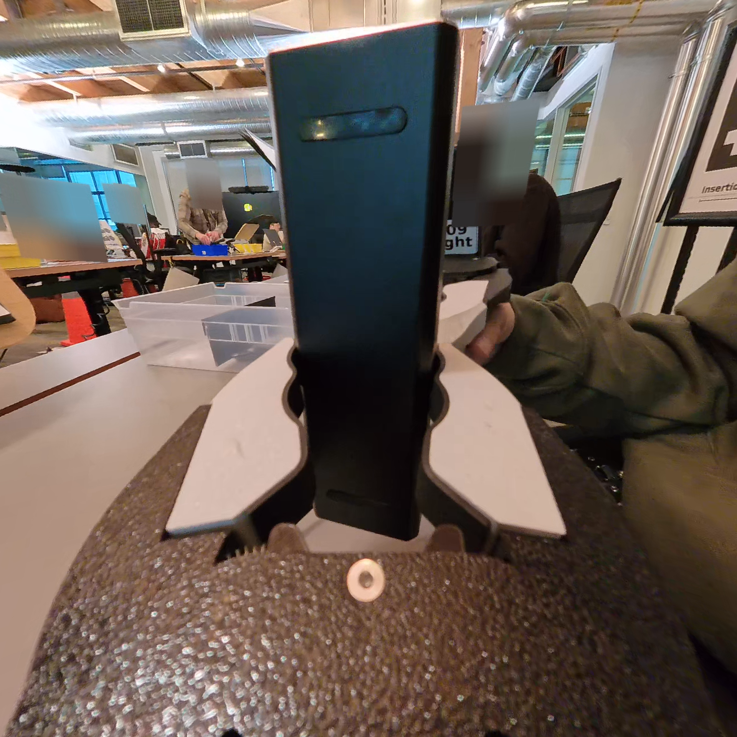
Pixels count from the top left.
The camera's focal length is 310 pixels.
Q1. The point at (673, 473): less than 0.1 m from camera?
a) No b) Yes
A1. a

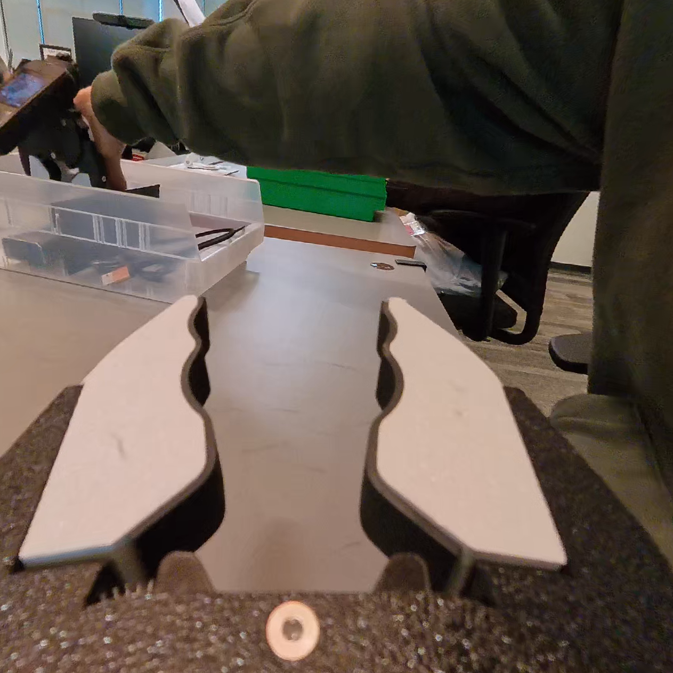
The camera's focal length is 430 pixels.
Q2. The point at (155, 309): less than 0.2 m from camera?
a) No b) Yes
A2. a

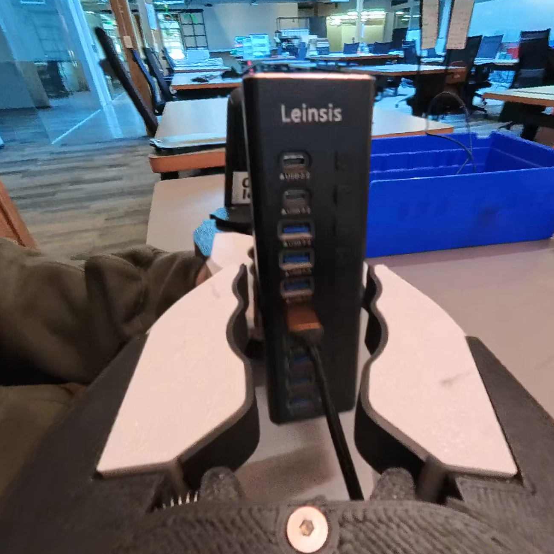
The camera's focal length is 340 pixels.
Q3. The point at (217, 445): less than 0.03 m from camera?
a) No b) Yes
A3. a

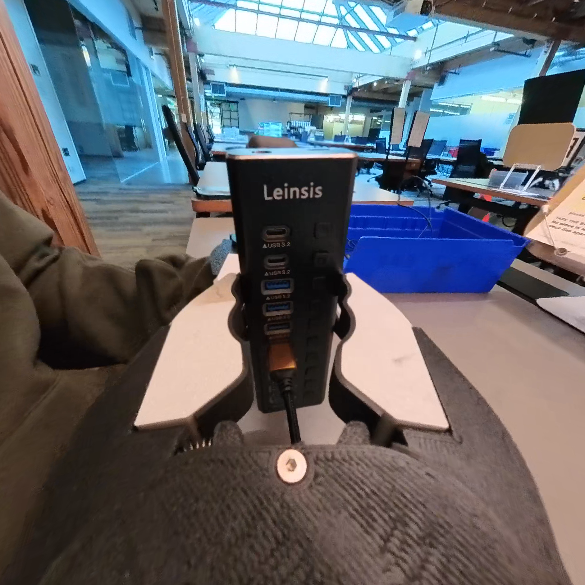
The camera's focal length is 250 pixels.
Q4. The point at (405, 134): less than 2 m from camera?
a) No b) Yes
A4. a

